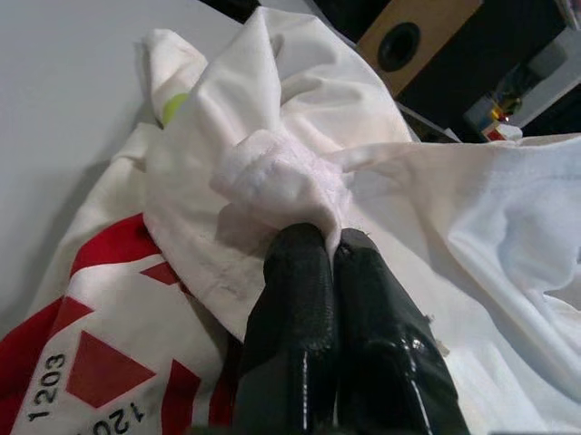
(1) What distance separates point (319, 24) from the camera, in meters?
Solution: Looks like 0.204 m.
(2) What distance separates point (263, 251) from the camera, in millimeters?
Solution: Close to 101 mm.
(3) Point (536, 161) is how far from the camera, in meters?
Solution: It's 0.118 m away.
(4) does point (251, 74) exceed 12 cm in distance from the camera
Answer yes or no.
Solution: Yes
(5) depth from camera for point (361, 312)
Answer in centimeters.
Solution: Roughly 6.5 cm from the viewpoint.
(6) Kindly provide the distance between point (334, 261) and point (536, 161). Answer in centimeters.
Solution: Roughly 8.3 cm in a straight line.
